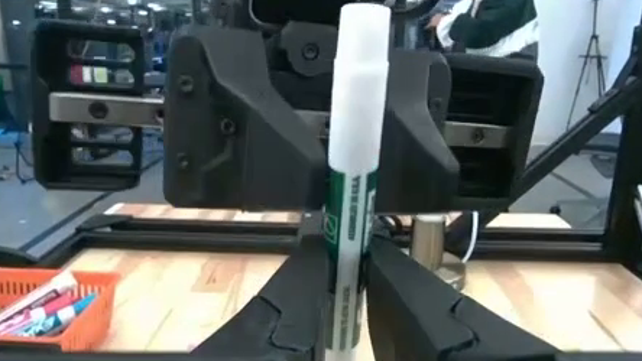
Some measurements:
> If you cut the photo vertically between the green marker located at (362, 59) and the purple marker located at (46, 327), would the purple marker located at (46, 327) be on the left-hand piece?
yes
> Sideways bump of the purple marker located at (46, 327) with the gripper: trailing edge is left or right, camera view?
right
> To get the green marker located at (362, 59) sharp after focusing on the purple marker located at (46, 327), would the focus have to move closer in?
yes
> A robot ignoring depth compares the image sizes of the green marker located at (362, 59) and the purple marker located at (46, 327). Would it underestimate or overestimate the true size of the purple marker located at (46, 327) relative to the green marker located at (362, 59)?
underestimate
